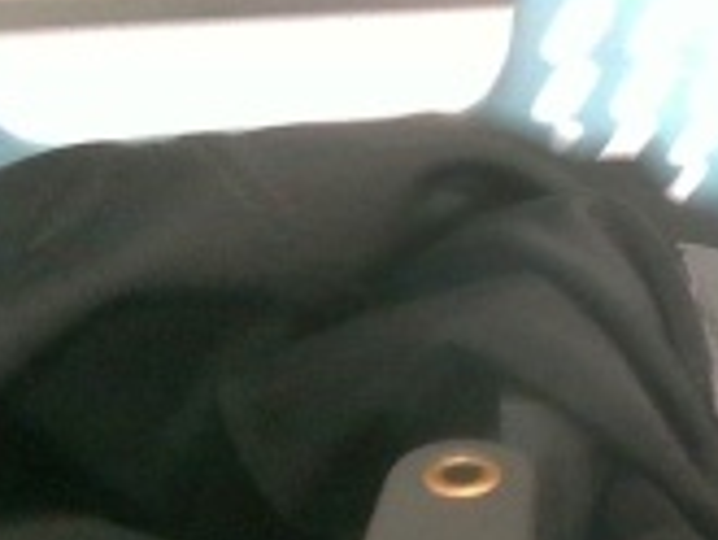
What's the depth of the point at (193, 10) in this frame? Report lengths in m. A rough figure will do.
It's 0.14m away.

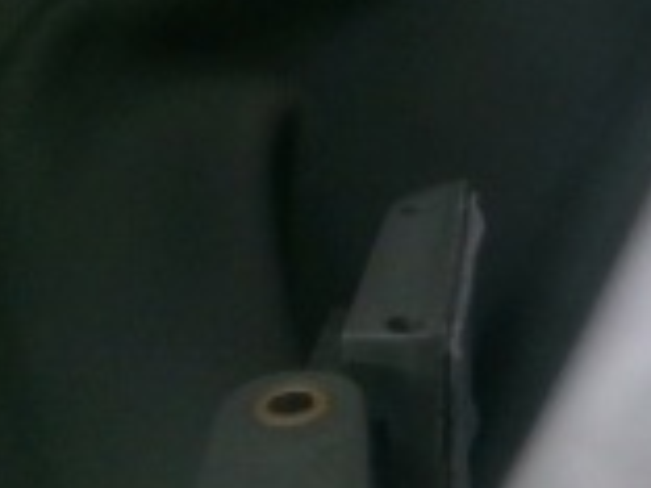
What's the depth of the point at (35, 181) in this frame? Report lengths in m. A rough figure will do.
It's 0.15m away.

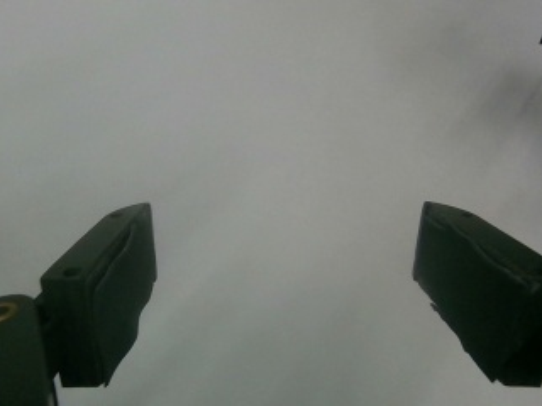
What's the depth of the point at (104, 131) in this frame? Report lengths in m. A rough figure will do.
It's 0.20m away.

